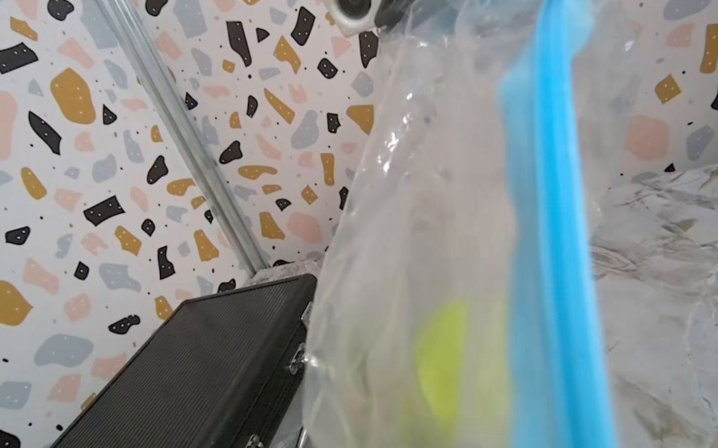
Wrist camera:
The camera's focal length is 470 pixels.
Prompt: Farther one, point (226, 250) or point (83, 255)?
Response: Point (226, 250).

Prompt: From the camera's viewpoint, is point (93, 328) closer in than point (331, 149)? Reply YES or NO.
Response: YES.

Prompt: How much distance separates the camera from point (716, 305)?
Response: 35.2 cm.

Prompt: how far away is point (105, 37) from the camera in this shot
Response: 66.8 cm.

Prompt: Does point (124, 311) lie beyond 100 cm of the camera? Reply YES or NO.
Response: NO.

